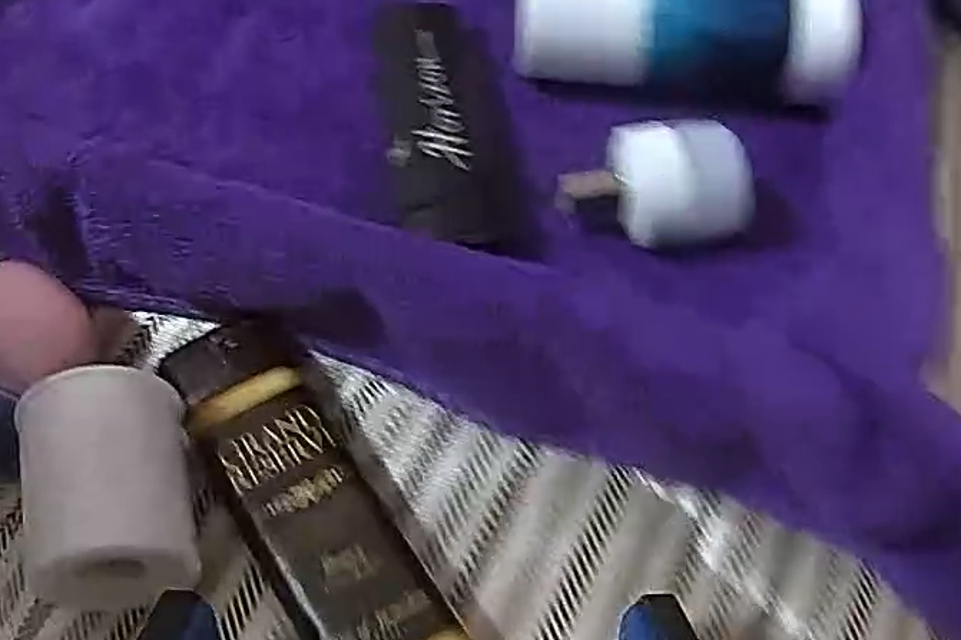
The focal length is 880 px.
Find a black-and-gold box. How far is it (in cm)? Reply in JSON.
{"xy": [330, 517], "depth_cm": 13.8}
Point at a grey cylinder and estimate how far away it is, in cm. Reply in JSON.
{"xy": [108, 481], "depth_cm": 12.8}
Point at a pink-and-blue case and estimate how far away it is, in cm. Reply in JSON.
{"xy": [0, 345], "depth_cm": 14.7}
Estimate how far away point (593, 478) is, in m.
0.150
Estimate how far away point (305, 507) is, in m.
0.139
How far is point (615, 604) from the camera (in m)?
0.138
